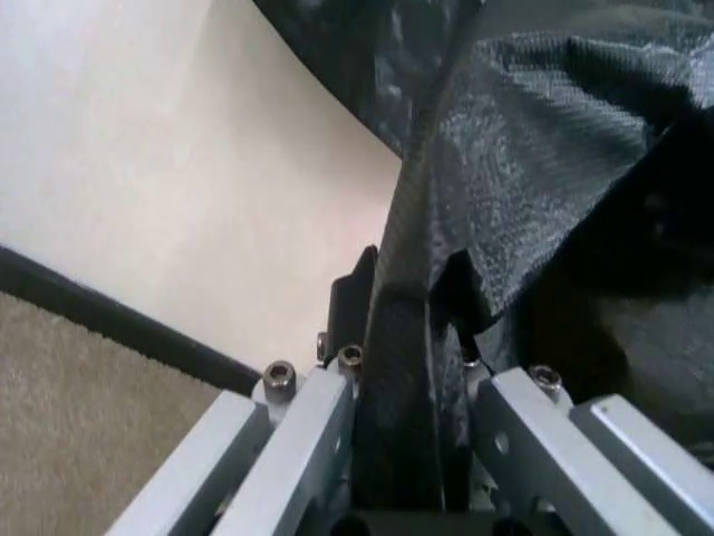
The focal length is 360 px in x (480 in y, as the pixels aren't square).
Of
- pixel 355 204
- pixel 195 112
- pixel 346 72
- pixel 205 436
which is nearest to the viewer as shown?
pixel 205 436

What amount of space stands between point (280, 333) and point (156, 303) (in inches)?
6.63

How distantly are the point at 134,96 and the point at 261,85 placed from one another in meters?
0.119

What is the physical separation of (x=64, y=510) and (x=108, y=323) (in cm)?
17.1

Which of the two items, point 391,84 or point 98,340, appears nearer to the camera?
point 391,84

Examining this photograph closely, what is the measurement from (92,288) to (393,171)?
39.1cm

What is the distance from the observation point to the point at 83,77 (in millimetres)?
324

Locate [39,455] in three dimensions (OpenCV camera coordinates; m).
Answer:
(-0.339, 0.146, 0.384)

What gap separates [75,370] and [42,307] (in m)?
0.073

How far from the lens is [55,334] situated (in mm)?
447

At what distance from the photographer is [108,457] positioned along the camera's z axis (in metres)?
0.428

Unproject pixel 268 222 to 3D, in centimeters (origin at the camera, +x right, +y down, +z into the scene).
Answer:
(-10.6, -4.5, 43.6)

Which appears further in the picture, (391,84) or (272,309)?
(272,309)

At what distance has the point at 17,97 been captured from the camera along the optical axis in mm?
324

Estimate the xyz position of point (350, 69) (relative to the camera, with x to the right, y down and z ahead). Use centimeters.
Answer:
(-0.4, -11.8, 27.9)

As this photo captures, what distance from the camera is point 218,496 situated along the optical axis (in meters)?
0.067

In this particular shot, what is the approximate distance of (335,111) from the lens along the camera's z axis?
14.86 inches

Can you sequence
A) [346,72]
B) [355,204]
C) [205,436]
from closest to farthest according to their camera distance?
[205,436], [346,72], [355,204]

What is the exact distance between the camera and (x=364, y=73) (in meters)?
0.283

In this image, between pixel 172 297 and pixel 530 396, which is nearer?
pixel 530 396

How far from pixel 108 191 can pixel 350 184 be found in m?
0.263

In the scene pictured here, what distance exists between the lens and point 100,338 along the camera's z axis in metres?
0.482

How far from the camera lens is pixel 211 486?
0.065 metres
